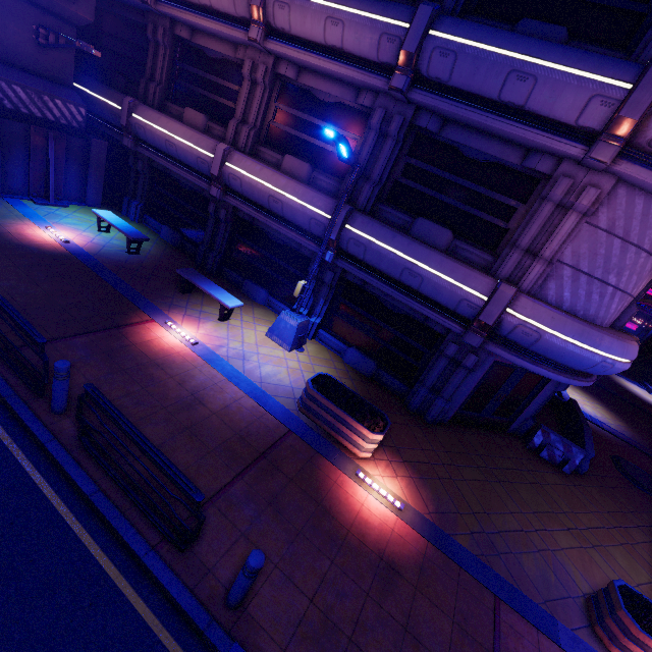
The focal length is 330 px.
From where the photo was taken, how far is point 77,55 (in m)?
14.1

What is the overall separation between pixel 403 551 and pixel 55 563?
543cm

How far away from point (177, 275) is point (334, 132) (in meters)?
7.85

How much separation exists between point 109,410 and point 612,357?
1100 cm

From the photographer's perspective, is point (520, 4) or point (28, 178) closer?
point (520, 4)

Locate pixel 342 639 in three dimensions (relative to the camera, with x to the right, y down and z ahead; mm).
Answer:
(236, 4403, 4582)

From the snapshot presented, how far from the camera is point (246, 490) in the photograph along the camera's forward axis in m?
5.90

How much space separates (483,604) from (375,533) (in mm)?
2183

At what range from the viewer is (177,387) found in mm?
7352

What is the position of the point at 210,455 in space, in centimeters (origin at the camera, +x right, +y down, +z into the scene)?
(-220, 247, 621)

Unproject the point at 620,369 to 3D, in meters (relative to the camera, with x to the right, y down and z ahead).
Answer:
(7.82, 1.15, 8.64)

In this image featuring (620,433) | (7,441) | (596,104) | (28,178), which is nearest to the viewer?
(7,441)

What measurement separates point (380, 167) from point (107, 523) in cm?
1000

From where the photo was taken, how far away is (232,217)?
12.4 meters

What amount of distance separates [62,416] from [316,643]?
5417 millimetres

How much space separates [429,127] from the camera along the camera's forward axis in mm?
8789

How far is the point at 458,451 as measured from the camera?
9.53 meters

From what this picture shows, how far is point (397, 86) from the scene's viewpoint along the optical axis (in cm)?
812

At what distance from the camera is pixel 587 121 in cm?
676

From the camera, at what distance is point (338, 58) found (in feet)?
29.5

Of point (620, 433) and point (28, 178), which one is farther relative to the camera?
point (620, 433)

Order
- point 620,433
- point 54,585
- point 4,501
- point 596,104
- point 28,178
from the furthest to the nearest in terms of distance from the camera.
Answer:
point 620,433 > point 28,178 > point 596,104 > point 4,501 > point 54,585

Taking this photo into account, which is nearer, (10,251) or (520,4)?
(520,4)
